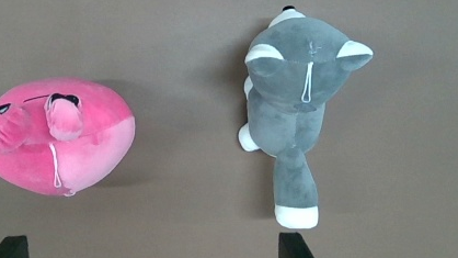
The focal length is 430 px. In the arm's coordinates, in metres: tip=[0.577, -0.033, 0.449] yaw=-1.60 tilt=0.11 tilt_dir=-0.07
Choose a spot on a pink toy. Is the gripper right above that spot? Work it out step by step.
Pink toy: at (54, 134)
Going straight down, the gripper lands at: (171, 125)
Gap right in the picture ≈ -0.117 m
Gap up in the picture ≈ 0.011 m (as if seen from straight overhead; perspective puts the point's pixel below the landing spot)
Picture right, in the arm's axes = (cos(yaw), sin(yaw)) = (cos(-1.60), sin(-1.60)) = (-0.029, -1.000)
Picture up, in the arm's axes = (-sin(yaw), cos(yaw)) = (1.000, -0.029)
Move = gap right * picture right + gap up * picture up = -0.117 * (-0.029, -1.000) + 0.011 * (1.000, -0.029) = (0.014, 0.117) m
Goal = tip + move = (0.577, -0.033) + (0.014, 0.117) = (0.591, 0.084) m
Length of the move = sqrt(0.014^2 + 0.117^2) = 0.118 m
Lined up (within 0.02 m)? 0.118 >= 0.02, so no
